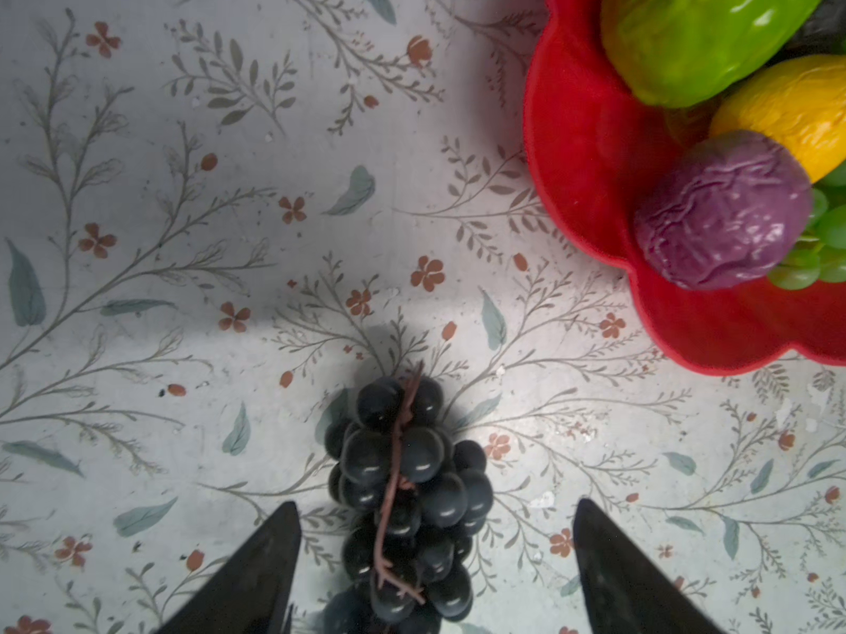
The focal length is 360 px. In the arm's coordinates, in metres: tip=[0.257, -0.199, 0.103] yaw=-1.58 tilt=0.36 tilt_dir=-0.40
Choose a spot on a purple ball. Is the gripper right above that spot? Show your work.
Purple ball: at (721, 218)
Going straight down, the gripper lands at: (417, 457)
Error right in the image ≈ 0.116 m
Error up in the image ≈ 0.079 m
Image right, in the arm's axes = (cos(yaw), sin(yaw)) = (cos(-1.58), sin(-1.58)) = (-0.009, -1.000)
Image up, in the arm's axes = (-sin(yaw), cos(yaw)) = (1.000, -0.009)
Move = error right × image right + error up × image up = 0.116 × (-0.009, -1.000) + 0.079 × (1.000, -0.009) = (0.078, -0.117) m
Goal = tip + move = (0.257, -0.199) + (0.078, -0.117) = (0.335, -0.316) m
Length of the move = √(0.078² + (-0.117)²) = 0.141 m
Lined up (within 0.02 m)? 0.141 ≥ 0.02, so no
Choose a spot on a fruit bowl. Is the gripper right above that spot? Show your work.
Fruit bowl: at (601, 148)
Going straight down, the gripper lands at: (417, 457)
Error right in the image ≈ 0.099 m
Error up in the image ≈ 0.117 m
Image right, in the arm's axes = (cos(yaw), sin(yaw)) = (cos(-1.58), sin(-1.58)) = (-0.009, -1.000)
Image up, in the arm's axes = (-sin(yaw), cos(yaw)) = (1.000, -0.009)
Move = error right × image right + error up × image up = 0.099 × (-0.009, -1.000) + 0.117 × (1.000, -0.009) = (0.116, -0.100) m
Goal = tip + move = (0.257, -0.199) + (0.116, -0.100) = (0.373, -0.299) m
Length of the move = √(0.116² + (-0.100)²) = 0.153 m
Lined up (within 0.02 m)? 0.153 ≥ 0.02, so no
